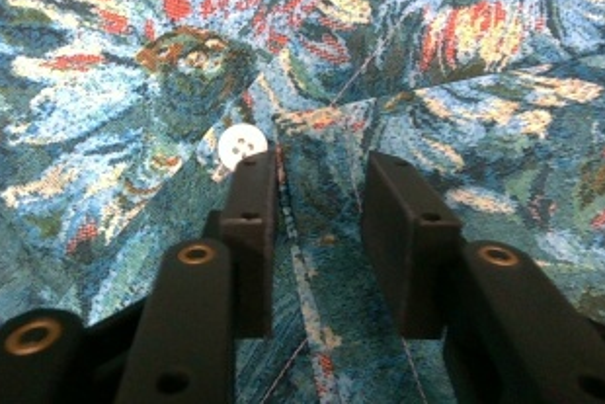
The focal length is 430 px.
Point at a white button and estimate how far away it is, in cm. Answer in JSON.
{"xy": [242, 143], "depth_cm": 11.2}
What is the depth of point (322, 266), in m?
0.108
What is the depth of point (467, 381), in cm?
6.3
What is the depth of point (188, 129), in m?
0.113
